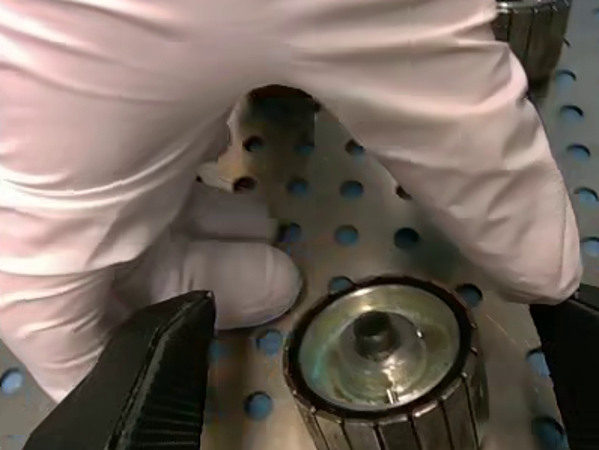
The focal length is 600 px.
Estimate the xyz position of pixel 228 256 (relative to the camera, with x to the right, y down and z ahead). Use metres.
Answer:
(-0.016, 0.007, 0.136)

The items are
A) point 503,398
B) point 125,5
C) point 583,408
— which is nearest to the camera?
point 125,5

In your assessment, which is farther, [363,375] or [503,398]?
[503,398]

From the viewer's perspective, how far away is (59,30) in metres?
0.072

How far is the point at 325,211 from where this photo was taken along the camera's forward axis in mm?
157

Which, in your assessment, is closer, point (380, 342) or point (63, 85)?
point (63, 85)

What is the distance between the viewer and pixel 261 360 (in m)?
0.134

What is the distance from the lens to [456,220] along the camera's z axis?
9.5cm

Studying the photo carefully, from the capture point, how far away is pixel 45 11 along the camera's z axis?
72mm

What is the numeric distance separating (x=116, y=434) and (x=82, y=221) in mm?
38

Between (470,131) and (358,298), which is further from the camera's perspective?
(358,298)

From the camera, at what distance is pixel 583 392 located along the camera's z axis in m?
0.091

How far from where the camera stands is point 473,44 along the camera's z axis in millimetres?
80

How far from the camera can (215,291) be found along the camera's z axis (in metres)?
0.133

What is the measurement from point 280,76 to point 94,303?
0.165ft

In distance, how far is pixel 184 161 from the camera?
0.097 meters

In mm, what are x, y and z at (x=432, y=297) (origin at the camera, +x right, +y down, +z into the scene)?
(24, 13, 106)

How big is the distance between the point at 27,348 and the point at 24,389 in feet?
0.158

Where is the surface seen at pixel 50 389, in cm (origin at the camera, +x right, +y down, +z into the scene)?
(-4.7, 3.1, 11.2)

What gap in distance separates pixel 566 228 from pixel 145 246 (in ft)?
0.230

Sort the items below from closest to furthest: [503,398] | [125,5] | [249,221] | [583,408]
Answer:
1. [125,5]
2. [583,408]
3. [503,398]
4. [249,221]

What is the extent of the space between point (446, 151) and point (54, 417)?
0.063 m

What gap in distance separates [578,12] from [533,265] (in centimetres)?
13.7
